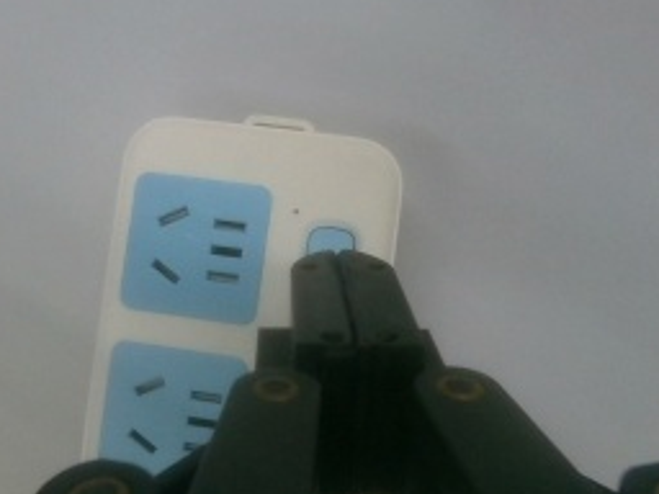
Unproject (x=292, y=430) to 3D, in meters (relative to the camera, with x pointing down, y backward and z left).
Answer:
(0.022, -0.065, 0.004)

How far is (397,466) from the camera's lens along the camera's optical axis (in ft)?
0.269

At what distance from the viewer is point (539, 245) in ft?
0.546

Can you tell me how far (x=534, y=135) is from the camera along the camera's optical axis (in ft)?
0.551

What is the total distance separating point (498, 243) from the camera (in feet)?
0.545

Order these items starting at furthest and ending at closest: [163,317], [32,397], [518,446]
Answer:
1. [32,397]
2. [163,317]
3. [518,446]

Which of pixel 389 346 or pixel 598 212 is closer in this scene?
pixel 389 346

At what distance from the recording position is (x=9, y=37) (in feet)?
0.549

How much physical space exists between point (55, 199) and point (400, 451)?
134 mm

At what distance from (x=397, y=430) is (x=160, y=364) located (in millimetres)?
73

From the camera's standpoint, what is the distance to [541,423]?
0.537ft

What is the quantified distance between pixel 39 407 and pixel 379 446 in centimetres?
12.6

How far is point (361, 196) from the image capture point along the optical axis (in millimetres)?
139

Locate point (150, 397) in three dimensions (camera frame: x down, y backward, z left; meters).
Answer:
(0.037, -0.134, 0.044)

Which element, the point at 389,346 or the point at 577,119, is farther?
the point at 577,119

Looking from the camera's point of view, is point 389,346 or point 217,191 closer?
point 389,346

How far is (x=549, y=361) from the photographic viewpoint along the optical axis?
165mm

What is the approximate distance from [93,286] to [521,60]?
0.144 meters

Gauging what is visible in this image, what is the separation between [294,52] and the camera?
0.552 ft

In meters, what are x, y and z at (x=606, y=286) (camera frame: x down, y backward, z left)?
(0.012, -0.166, -0.079)

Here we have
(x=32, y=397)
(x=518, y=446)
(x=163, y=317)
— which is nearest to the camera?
(x=518, y=446)

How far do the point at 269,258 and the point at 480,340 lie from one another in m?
0.069
